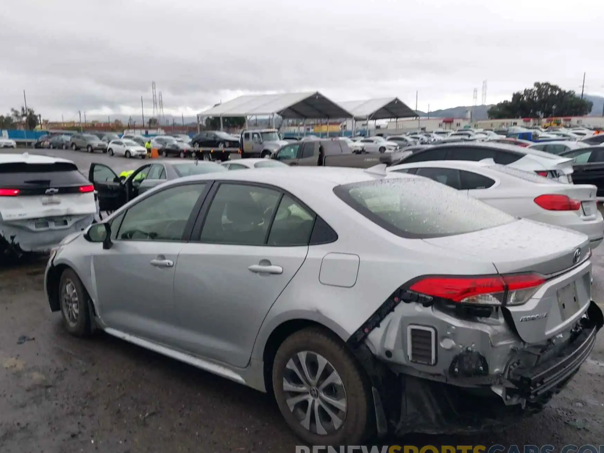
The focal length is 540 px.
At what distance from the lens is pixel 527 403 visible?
2.77 m

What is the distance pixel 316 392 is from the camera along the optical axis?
123 inches

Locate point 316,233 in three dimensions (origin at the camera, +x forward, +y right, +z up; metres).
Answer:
(3.25, 0.09, -0.04)

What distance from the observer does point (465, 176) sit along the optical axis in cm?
762

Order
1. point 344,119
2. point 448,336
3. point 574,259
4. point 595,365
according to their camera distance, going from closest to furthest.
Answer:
1. point 448,336
2. point 574,259
3. point 595,365
4. point 344,119

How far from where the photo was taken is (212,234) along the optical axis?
150 inches

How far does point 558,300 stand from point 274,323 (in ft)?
5.26

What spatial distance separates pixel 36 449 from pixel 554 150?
1895 cm

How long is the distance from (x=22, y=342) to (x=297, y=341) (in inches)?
127

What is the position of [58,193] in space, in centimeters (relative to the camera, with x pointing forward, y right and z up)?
(779, -350, 47)

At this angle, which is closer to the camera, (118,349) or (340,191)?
(340,191)

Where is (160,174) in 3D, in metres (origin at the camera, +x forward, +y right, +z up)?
(11.43, -2.99, 1.10)

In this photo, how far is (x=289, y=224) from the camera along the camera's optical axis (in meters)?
3.43

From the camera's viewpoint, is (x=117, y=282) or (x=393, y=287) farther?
(x=117, y=282)

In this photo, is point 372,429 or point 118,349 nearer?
point 372,429

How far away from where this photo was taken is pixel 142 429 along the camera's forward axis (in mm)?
3512

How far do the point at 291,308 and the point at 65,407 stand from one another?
6.29 feet

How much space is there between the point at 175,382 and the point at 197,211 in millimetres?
1342

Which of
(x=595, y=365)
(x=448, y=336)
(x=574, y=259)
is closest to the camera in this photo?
(x=448, y=336)

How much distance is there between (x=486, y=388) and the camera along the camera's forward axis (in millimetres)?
2670

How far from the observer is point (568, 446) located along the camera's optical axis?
3238mm

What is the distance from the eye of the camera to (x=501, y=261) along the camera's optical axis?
108 inches

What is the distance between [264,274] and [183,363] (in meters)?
1.54
